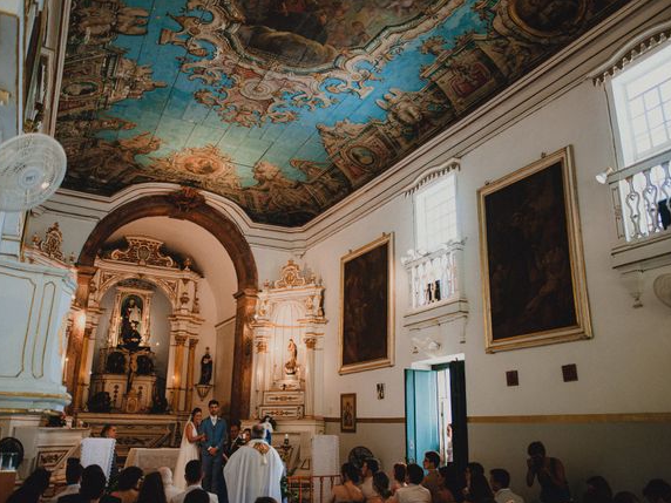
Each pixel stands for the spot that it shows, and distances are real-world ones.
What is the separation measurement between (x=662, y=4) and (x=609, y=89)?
4.15 ft

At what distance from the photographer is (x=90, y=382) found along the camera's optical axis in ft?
61.0

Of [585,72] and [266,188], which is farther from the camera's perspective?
[266,188]

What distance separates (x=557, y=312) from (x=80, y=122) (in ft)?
35.7

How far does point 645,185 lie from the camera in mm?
7719

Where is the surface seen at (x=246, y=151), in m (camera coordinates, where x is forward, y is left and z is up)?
(15.02, 2.25, 2.54)

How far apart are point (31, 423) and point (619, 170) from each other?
38.9 feet

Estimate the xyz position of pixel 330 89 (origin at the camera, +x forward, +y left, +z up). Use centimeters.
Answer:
(1213, 11, 334)

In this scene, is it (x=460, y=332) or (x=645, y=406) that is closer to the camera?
(x=645, y=406)

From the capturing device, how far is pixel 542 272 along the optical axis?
9166 mm

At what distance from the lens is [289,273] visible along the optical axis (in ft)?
56.8

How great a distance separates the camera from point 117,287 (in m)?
19.7

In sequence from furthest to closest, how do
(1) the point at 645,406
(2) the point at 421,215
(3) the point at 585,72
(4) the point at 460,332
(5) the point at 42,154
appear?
(2) the point at 421,215 > (4) the point at 460,332 > (3) the point at 585,72 > (1) the point at 645,406 > (5) the point at 42,154

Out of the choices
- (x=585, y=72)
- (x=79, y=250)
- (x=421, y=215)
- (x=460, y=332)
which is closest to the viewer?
(x=585, y=72)

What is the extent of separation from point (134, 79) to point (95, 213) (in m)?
5.59

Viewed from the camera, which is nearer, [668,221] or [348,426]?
[668,221]

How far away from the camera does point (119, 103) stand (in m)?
12.8

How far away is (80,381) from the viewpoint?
16965 mm

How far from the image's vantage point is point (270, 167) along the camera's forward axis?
15740 millimetres

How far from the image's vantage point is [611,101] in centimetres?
852

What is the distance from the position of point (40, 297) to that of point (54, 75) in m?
6.03

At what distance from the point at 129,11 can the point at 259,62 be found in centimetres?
251

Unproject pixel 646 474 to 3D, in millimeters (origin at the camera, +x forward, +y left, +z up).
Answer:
(7206, -3803, -2720)
